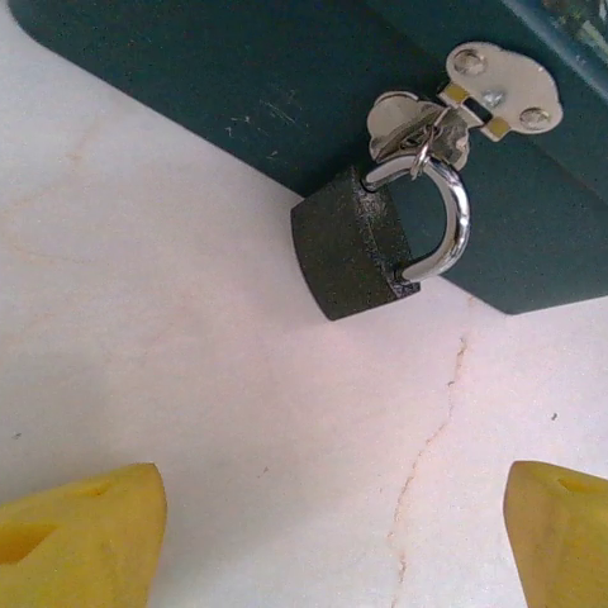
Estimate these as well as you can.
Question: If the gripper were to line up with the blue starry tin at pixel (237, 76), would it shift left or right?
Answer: left

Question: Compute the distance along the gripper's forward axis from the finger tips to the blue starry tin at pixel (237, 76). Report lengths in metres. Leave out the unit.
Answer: 0.047

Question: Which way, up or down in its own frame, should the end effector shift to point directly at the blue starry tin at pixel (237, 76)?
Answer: up

